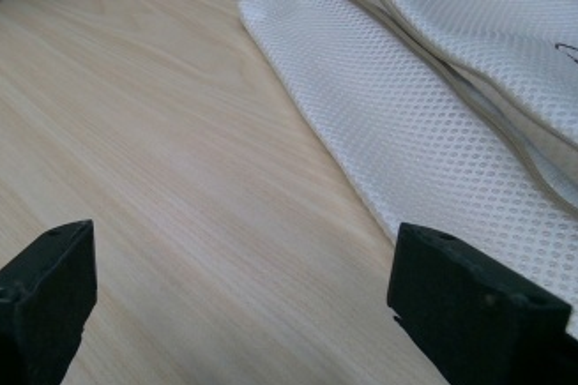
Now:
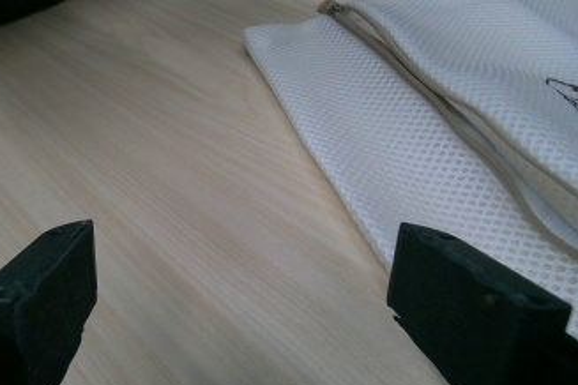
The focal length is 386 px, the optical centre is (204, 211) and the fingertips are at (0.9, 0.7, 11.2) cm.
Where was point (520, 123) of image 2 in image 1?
[531, 87]
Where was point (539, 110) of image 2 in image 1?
[551, 73]
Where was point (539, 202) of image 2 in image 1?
[551, 169]
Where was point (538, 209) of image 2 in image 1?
[550, 177]
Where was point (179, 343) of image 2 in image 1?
[178, 324]
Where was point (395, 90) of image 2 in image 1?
[397, 60]
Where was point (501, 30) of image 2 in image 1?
out of view
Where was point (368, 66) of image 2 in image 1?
[369, 35]
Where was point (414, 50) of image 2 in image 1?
[417, 16]
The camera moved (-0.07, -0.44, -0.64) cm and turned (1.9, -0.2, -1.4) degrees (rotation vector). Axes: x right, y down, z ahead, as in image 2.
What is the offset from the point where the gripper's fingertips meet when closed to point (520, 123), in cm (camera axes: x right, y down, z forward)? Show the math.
Same point in image 1: (531, 87)
Lens distortion: small
With the camera's turn undone = (531, 87) rotated by (-1.9, 0.2, 1.4) degrees = (533, 109)
Shift in y = 109 − 123 = -14 px
Pixels from centre = 109 − 211 = -102 px
Depth = (focal length × move down − pixels from centre × move ahead) / shift = (386 × (-0.44) − (-102) × (-0.64)) / (-14) = (-169.84 − 65.28) / (-14) = -235.12 / (-14) = 16.8 cm
Right of the camera ≈ 13.9 cm
Down from the camera ≈ -3.9 cm
Offset = (right, down, depth) − fingertips = (13.9, -3.9, 16.8) − (0.9, 0.7, 11.2) = (13.0, -4.6, 5.6) cm
Between the fingers? no
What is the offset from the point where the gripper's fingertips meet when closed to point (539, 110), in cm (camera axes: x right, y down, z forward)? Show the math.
Same point in image 1: (551, 73)
Lens distortion: small
With the camera's turn undone = (551, 73) rotated by (-1.9, 0.2, 1.4) degrees = (553, 95)
Shift in y = 95 − 110 = -15 px
Pixels from centre = 95 − 211 = -116 px
Depth = (focal length × move down − pixels from centre × move ahead) / shift = (386 × (-0.44) − (-116) × (-0.64)) / (-15) = (-169.84 − 74.24) / (-15) = -244.08 / (-15) = 16.3 cm
Right of the camera ≈ 14.3 cm
Down from the camera ≈ -4.3 cm
Offset = (right, down, depth) − fingertips = (14.3, -4.3, 16.3) − (0.9, 0.7, 11.2) = (13.4, -5.0, 5.1) cm
Between the fingers? no
